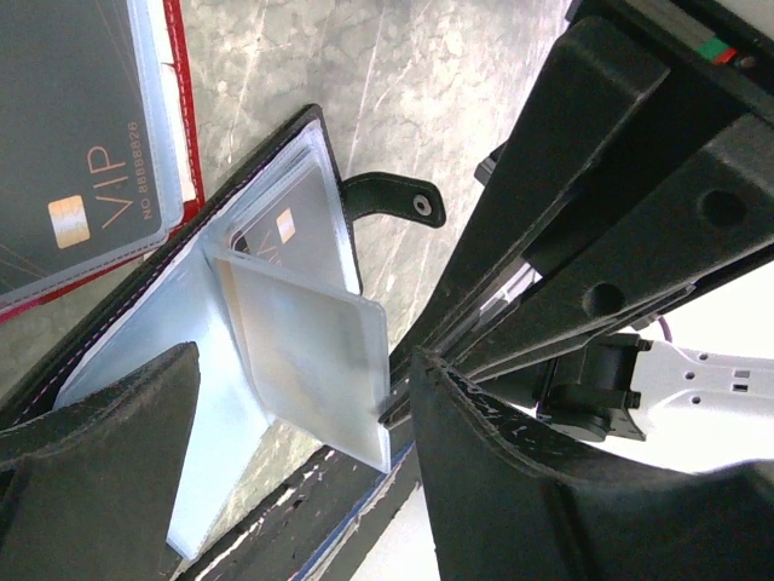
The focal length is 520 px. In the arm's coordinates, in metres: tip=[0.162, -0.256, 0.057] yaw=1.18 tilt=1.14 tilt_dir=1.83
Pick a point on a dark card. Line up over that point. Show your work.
Dark card: pixel (6, 79)
Going straight down, the gripper lands at: (203, 329)
Gap right in the image ≈ -0.052 m
Gap up in the image ≈ 0.071 m
Image right, in the arm's axes = (cos(yaw), sin(yaw)) = (cos(1.18), sin(1.18)) = (0.381, 0.925)
Image up, in the arm's axes = (-sin(yaw), cos(yaw)) = (-0.925, 0.381)
Move = gap right × image right + gap up × image up = -0.052 × (0.381, 0.925) + 0.071 × (-0.925, 0.381) = (-0.085, -0.021) m
Goal = tip + move = (0.162, -0.256) + (-0.085, -0.021) = (0.077, -0.277) m
Length of the move = √((-0.085)² + (-0.021)²) = 0.088 m
Lined up to begin with (within 0.02 m)? 0.088 ≥ 0.02, so no
